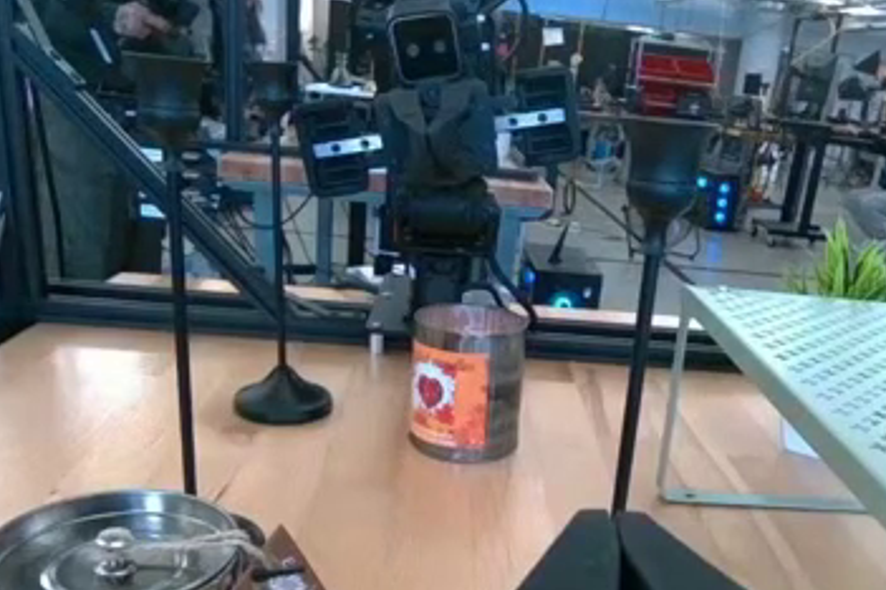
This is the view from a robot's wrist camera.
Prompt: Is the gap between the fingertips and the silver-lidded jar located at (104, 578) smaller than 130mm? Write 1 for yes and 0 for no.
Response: 0

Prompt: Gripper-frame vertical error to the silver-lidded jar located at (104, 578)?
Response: down: 81mm

